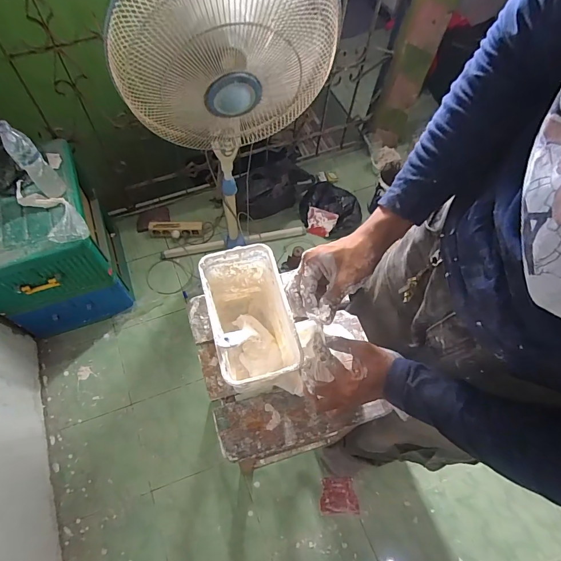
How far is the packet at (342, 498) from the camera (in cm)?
112.8
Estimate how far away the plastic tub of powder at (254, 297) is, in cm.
54.6
